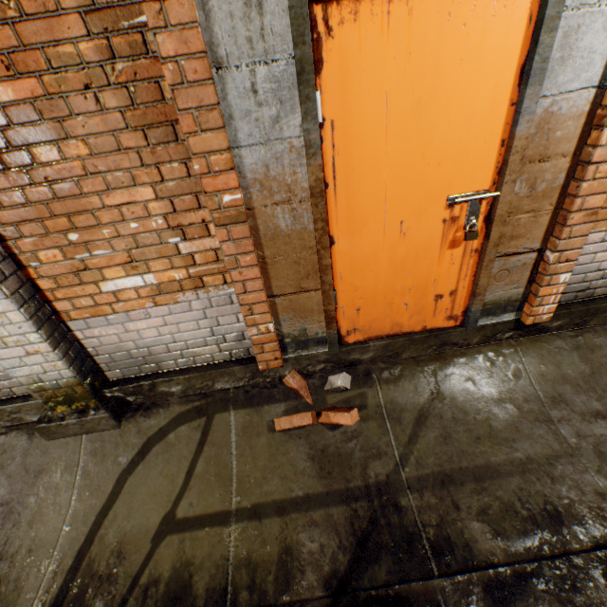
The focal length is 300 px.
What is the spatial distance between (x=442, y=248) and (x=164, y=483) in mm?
2712

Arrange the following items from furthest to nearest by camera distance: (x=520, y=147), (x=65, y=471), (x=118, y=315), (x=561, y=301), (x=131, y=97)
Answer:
(x=561, y=301)
(x=65, y=471)
(x=118, y=315)
(x=520, y=147)
(x=131, y=97)

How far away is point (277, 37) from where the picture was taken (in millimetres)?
1370

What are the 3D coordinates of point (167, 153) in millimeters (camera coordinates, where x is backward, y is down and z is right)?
(-1665, -825, -747)

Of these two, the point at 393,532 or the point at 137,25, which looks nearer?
the point at 137,25

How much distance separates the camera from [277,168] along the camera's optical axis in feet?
5.54

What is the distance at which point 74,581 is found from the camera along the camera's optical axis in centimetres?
199

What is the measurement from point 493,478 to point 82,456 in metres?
3.16

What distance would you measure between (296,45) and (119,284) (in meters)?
1.77

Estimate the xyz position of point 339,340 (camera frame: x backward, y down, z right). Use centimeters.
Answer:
(-254, 31, 30)

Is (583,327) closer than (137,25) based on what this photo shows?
No

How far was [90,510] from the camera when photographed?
7.47 feet

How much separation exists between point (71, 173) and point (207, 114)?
0.87 metres

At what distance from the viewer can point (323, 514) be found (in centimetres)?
210

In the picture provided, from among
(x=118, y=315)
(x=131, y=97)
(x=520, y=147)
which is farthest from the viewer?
(x=118, y=315)

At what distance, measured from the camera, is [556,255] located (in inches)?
84.0

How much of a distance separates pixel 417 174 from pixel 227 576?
2750 millimetres

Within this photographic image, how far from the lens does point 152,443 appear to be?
2.49m

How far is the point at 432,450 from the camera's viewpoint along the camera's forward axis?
90.6 inches

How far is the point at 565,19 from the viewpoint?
144cm

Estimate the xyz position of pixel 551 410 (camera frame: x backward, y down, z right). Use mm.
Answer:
(-2385, 838, 1949)

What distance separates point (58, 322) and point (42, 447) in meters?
1.17

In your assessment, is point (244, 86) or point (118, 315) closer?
point (244, 86)
